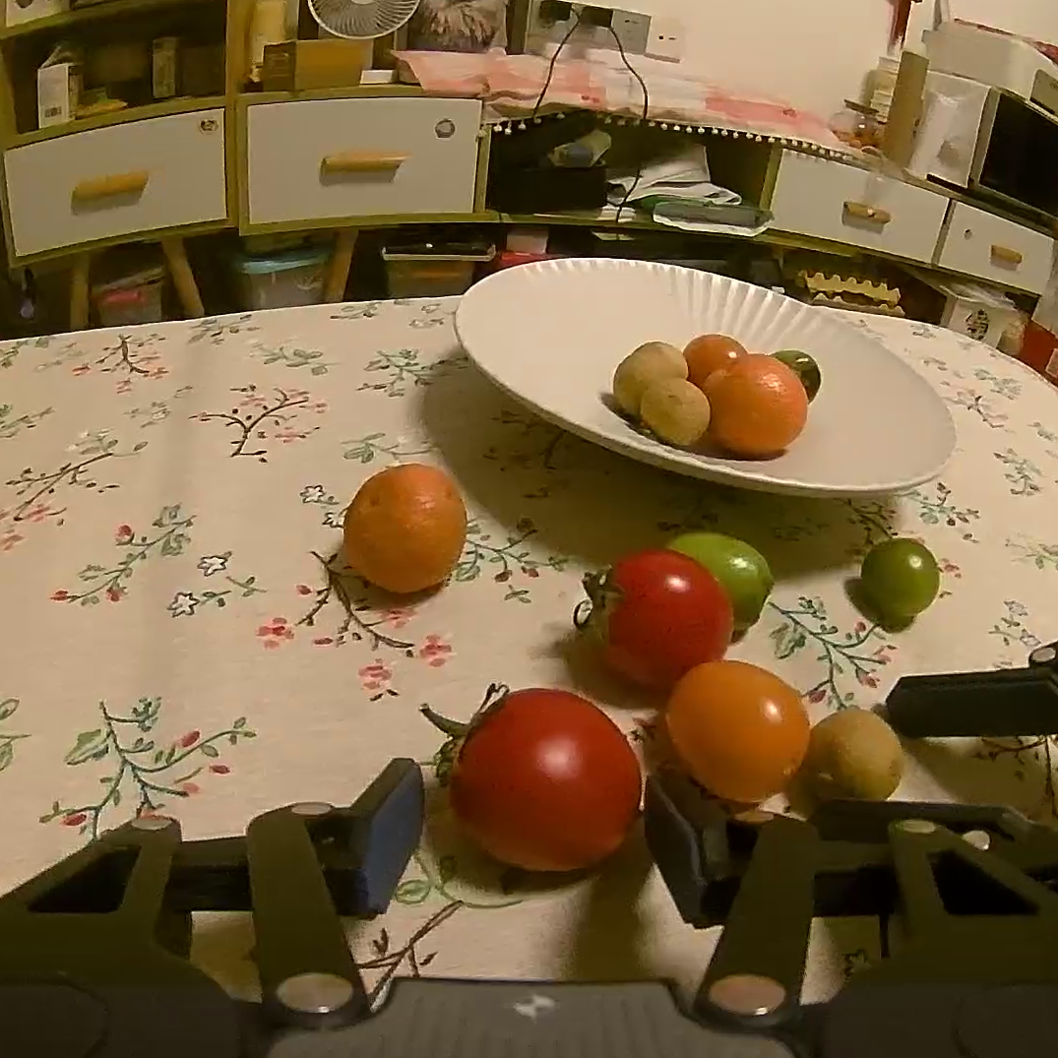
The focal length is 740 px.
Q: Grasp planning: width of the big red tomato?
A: 4.0 centimeters.
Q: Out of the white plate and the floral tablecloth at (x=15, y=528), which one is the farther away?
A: The white plate.
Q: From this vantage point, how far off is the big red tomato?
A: 13.9 centimeters.
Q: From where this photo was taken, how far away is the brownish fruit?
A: 16.2 centimeters.
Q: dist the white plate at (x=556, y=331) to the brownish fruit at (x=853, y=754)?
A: 22.6 centimeters.
